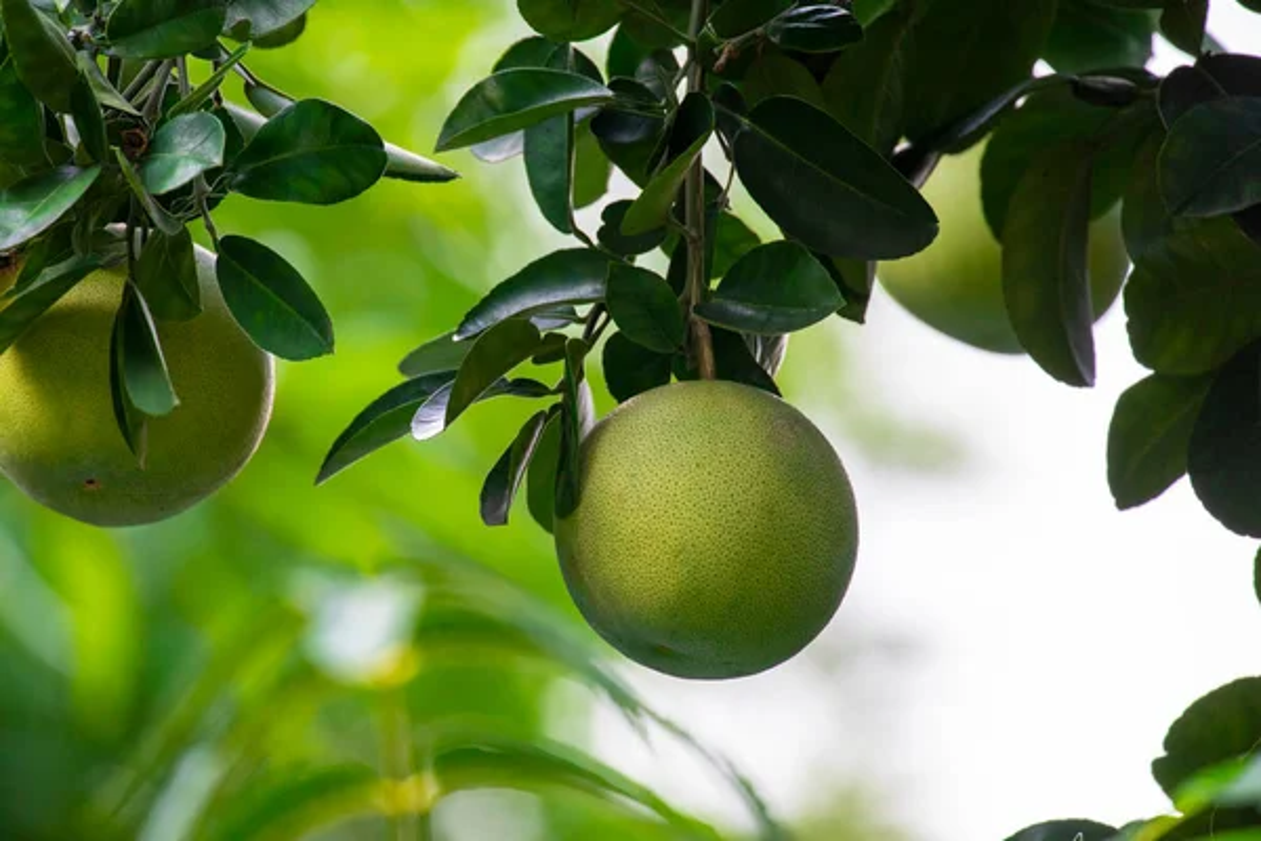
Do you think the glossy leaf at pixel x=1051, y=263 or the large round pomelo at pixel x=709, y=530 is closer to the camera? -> the large round pomelo
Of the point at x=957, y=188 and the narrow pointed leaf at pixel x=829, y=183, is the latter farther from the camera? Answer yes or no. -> no
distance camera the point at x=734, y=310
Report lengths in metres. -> approximately 1.28 m
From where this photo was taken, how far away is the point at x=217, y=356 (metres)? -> approximately 1.35 m
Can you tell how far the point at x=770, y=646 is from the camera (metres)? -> approximately 1.27 m
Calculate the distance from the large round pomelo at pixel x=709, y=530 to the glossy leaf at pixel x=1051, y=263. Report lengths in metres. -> approximately 0.32 m
